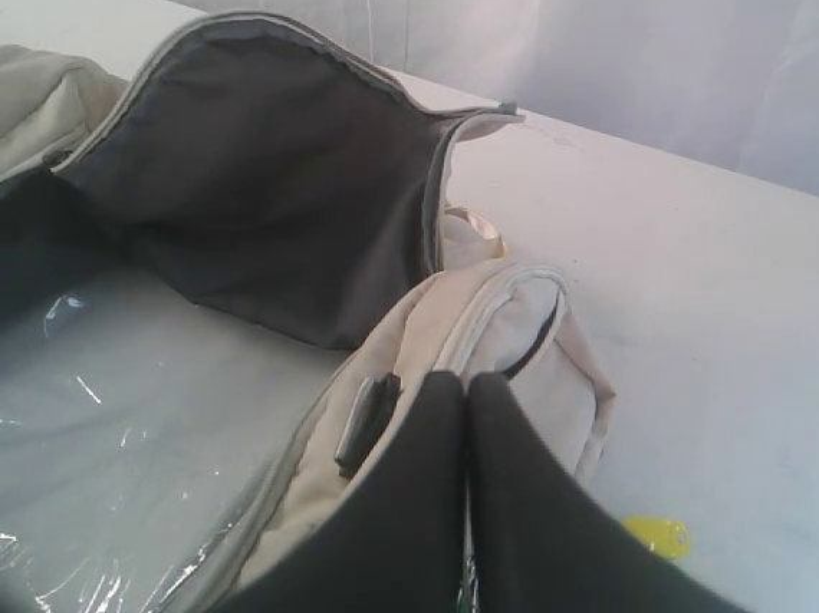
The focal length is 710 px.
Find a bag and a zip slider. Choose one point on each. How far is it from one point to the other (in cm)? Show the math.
Bag: pixel (260, 183), depth ≈ 49.6 cm
Zip slider: pixel (378, 394), depth ≈ 31.0 cm
Gap across the image ≈ 14.9 cm
Depth gap = 49.6 − 31.0 = 18.6 cm
Distance = √(gap across the image² + depth gap²) = √(14.9² + 18.6²) = 23.8 cm
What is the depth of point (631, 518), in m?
0.445
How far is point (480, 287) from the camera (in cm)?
32.7
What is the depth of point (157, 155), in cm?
43.4
